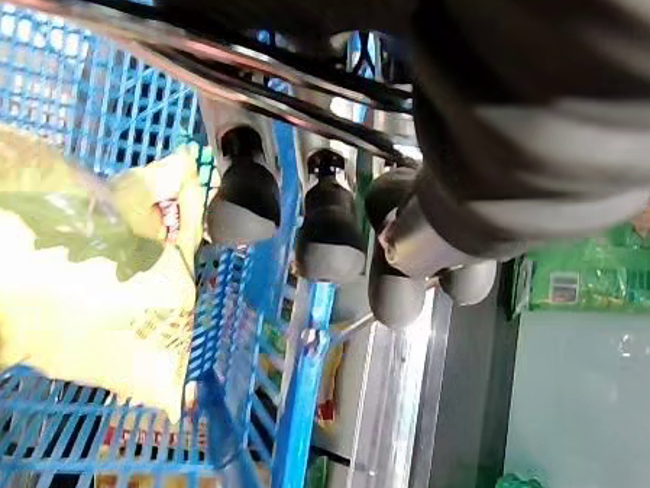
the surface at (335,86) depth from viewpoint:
0.100 m
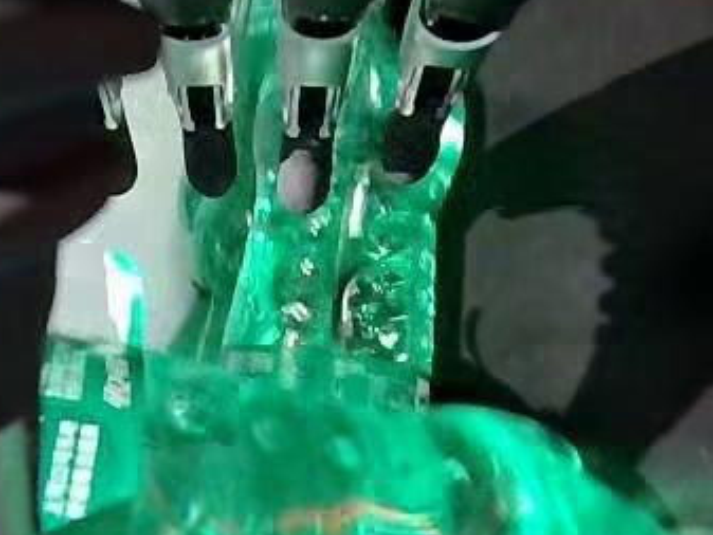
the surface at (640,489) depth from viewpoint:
0.150 m
